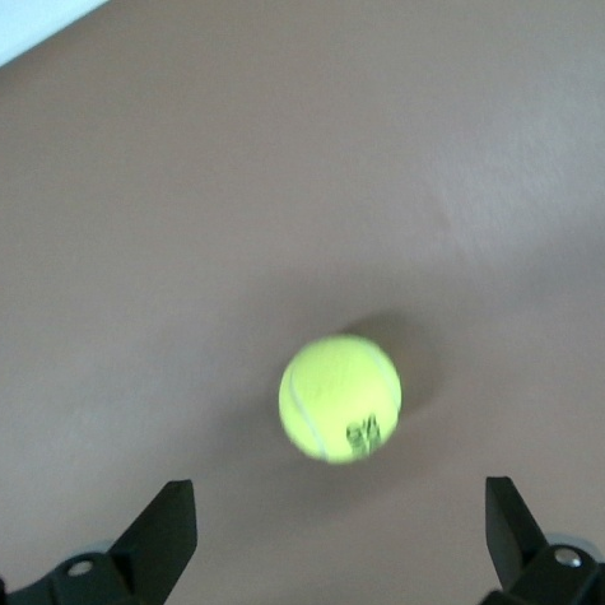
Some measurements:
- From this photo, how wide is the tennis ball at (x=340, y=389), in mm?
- 64 millimetres
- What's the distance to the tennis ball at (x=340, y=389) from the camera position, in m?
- About 0.25 metres from the camera.
